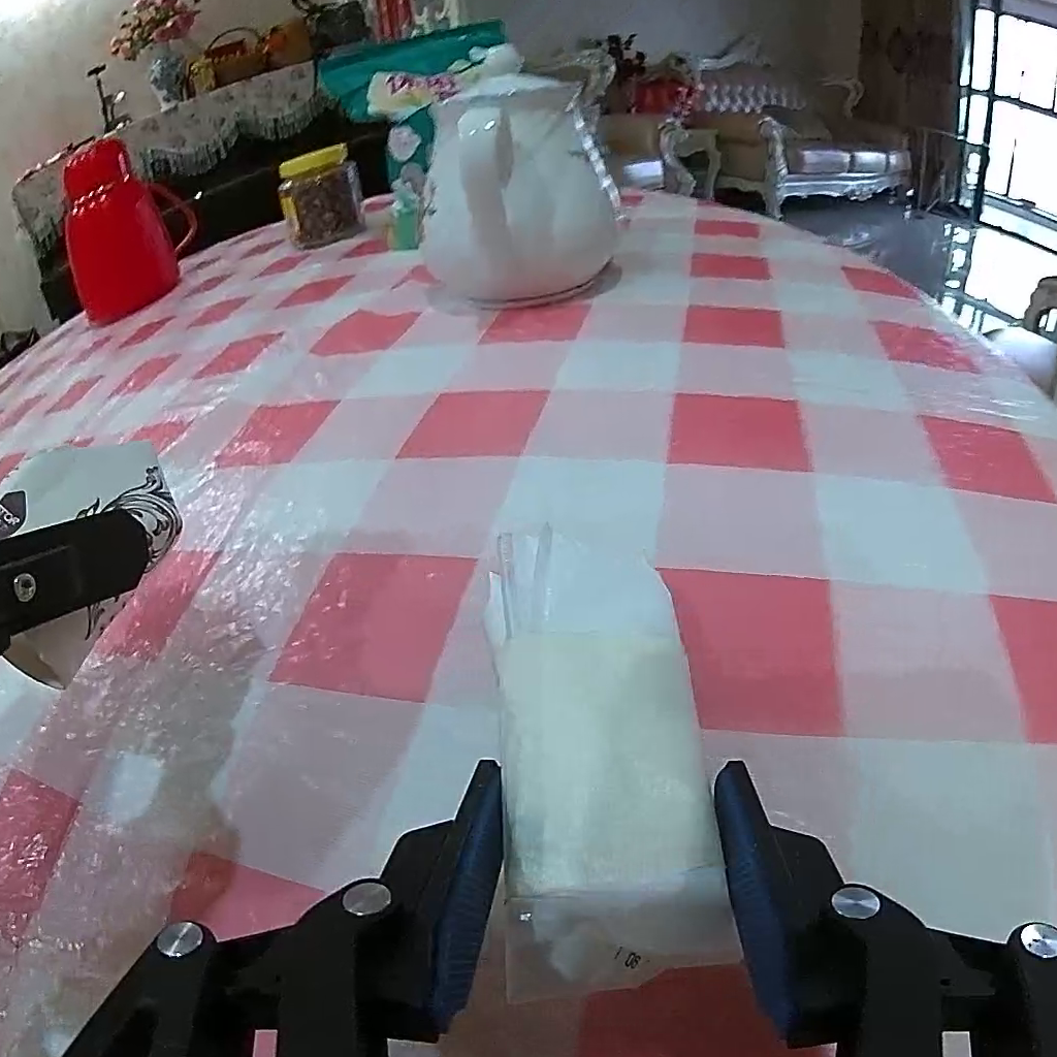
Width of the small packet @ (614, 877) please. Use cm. Close to 3.7 centimetres.
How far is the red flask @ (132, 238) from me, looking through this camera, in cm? That's 48.7 centimetres.
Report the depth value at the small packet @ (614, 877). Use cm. That's 9.9 centimetres.
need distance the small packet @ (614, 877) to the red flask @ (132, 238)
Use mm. It's about 857 millimetres.
